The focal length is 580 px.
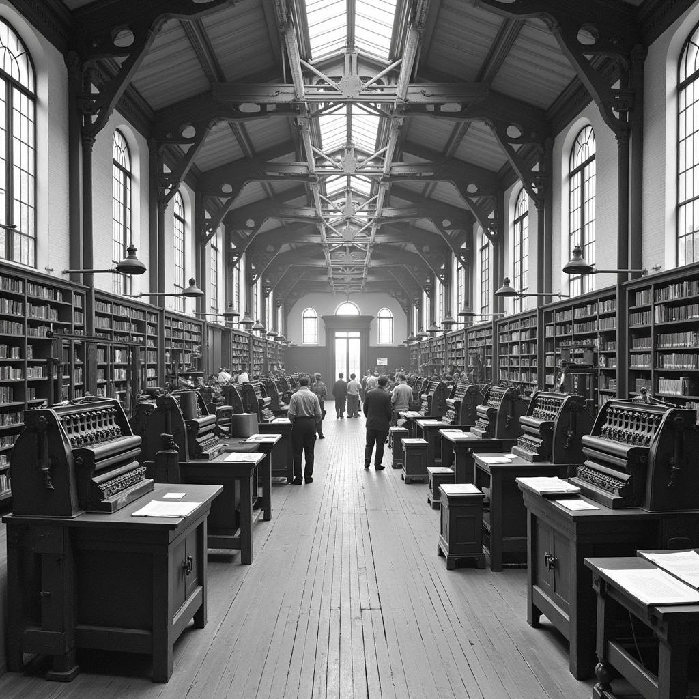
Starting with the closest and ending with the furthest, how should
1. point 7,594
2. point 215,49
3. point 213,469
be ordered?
point 7,594 → point 213,469 → point 215,49

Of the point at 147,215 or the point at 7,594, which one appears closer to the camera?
the point at 7,594

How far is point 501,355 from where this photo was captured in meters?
12.7

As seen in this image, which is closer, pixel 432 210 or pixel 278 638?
pixel 278 638

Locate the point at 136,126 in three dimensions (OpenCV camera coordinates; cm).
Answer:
(-344, -359, 938)

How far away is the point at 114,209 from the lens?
880 centimetres

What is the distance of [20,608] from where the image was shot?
106 inches

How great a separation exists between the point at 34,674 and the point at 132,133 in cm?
850

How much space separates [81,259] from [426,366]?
15.6 m

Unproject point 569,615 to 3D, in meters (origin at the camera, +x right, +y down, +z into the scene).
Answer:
(1.05, 1.27, 2.78)

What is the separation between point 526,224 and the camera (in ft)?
38.7

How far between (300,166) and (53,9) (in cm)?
681

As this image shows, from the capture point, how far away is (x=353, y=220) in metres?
18.5

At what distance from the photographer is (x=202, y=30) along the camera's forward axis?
8.28 m

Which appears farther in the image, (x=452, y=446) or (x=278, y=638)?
(x=452, y=446)

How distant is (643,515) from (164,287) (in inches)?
380

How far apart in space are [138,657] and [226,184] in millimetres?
12245

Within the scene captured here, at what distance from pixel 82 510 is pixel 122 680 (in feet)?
2.61

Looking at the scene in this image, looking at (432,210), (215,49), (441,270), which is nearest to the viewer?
(215,49)

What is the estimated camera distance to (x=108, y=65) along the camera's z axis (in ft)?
25.5

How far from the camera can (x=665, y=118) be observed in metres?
6.59

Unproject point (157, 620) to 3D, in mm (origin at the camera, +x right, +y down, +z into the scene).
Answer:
(-883, 1243, 2672)

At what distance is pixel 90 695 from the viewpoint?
255 cm
